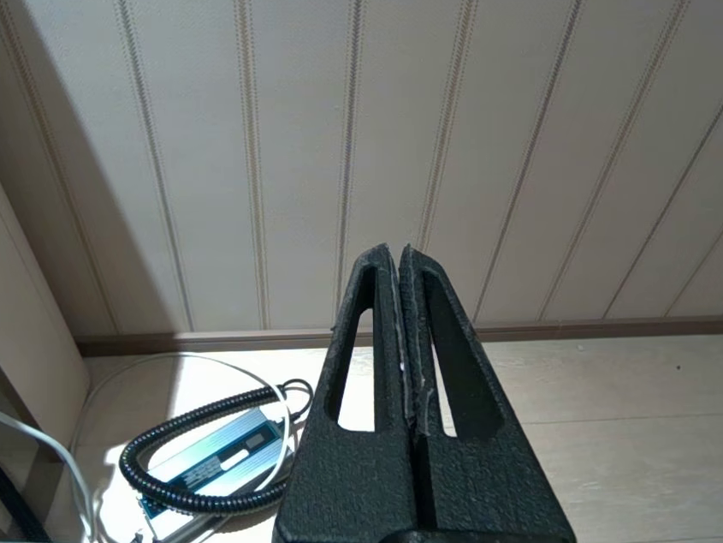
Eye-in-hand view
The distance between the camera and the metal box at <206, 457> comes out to 55 cm.
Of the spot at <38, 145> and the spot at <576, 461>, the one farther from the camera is the spot at <576, 461>.
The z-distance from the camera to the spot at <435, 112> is 50 cm.
